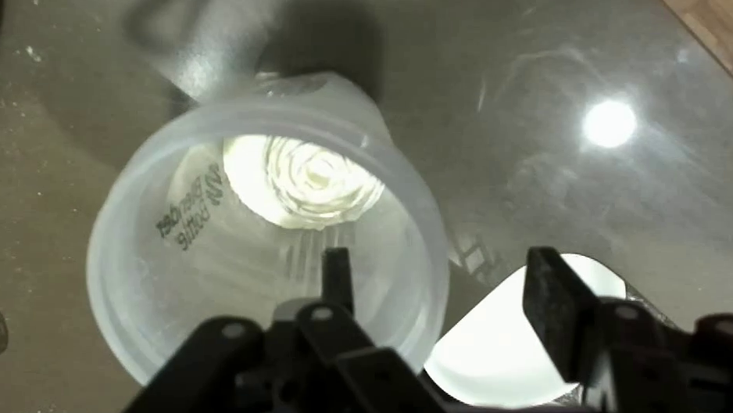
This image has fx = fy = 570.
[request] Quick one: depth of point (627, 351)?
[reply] 104 millimeters
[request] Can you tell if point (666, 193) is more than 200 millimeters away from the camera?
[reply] yes
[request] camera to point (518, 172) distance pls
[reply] 272 millimeters
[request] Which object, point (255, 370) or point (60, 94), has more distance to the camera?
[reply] point (60, 94)
